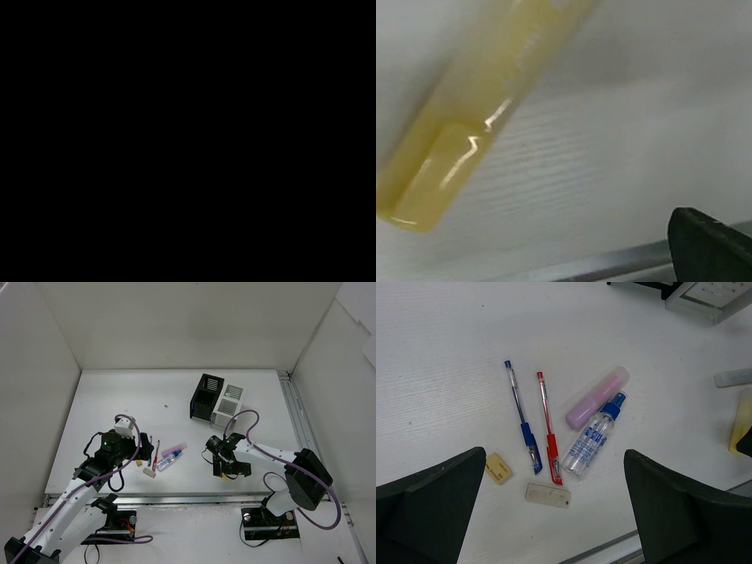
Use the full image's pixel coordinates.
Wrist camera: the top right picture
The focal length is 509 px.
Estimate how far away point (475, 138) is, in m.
0.147
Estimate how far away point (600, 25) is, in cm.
14.4
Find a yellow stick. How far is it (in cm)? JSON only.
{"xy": [515, 47], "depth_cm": 14.1}
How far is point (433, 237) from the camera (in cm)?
17.9
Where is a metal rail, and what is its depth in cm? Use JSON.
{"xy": [625, 278], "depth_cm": 22.2}
